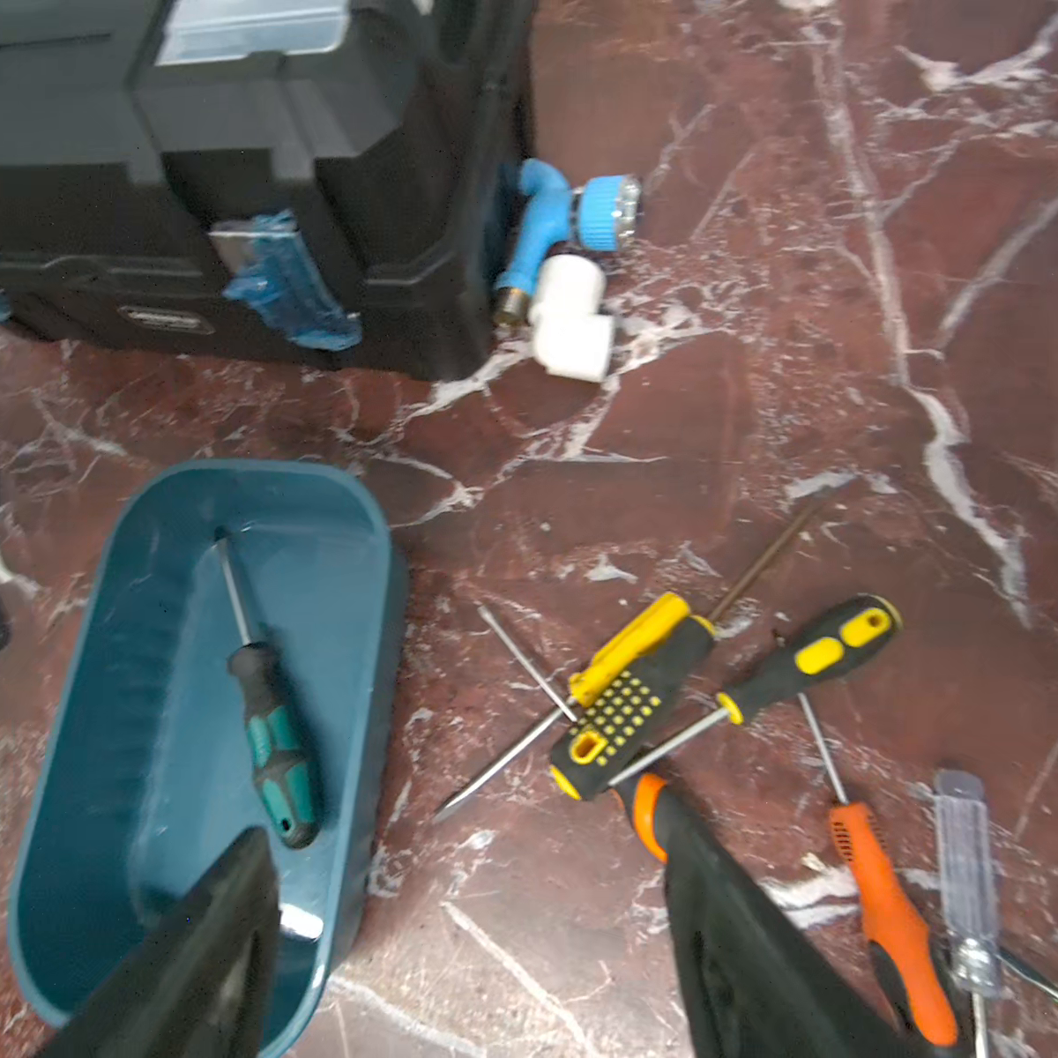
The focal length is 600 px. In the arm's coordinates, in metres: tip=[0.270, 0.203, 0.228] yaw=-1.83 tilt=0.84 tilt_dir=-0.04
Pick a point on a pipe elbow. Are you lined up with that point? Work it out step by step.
Pipe elbow: at (571, 320)
Where the gripper would land if it went straight down: (566, 795)
Offset right in the picture ≈ 0.015 m
Offset up in the picture ≈ 0.222 m
Picture right, in the arm's axes = (cos(yaw), sin(yaw)) = (cos(-1.83), sin(-1.83)) = (-0.256, -0.967)
Picture up, in the arm's axes = (-sin(yaw), cos(yaw)) = (0.967, -0.256)
Move = offset right × picture right + offset up × picture up = 0.015 × (-0.256, -0.967) + 0.222 × (0.967, -0.256) = (0.211, -0.071) m
New position = tip + move = (0.270, 0.203) + (0.211, -0.071) = (0.481, 0.132) m
Length of the move = √(0.211² + (-0.071)²) = 0.223 m
Lined up (within 0.02 m)? 0.223 ≥ 0.02, so no
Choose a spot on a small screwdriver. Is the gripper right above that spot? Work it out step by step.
Small screwdriver: at (267, 724)
Where the gripper would land if it went straight down: (566, 795)
Offset right in the picture ≈ -0.153 m
Offset up in the picture ≈ 0.028 m
Picture right, in the arm's axes = (cos(yaw), sin(yaw)) = (cos(-1.83), sin(-1.83)) = (-0.256, -0.967)
Picture up, in the arm's axes = (-sin(yaw), cos(yaw)) = (0.967, -0.256)
Move = offset right × picture right + offset up × picture up = -0.153 × (-0.256, -0.967) + 0.028 × (0.967, -0.256) = (0.066, 0.141) m
New position = tip + move = (0.270, 0.203) + (0.066, 0.141) = (0.336, 0.344) m
Length of the move = √(0.066² + 0.141²) = 0.156 m
Lined up (within 0.02 m)? 0.156 ≥ 0.02, so no
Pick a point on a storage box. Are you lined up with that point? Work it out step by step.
Storage box: at (148, 733)
Where the gripper would land if it went straight down: (566, 795)
Offset right in the picture ≈ -0.238 m
Offset up in the picture ≈ 0.025 m
Picture right, in the arm's axes = (cos(yaw), sin(yaw)) = (cos(-1.83), sin(-1.83)) = (-0.256, -0.967)
Picture up, in the arm's axes = (-sin(yaw), cos(yaw)) = (0.967, -0.256)
Move = offset right × picture right + offset up × picture up = -0.238 × (-0.256, -0.967) + 0.025 × (0.967, -0.256) = (0.085, 0.224) m
New position = tip + move = (0.270, 0.203) + (0.085, 0.224) = (0.355, 0.427) m
Length of the move = √(0.085² + 0.224²) = 0.240 m
Lined up (within 0.02 m)? 0.240 ≥ 0.02, so no
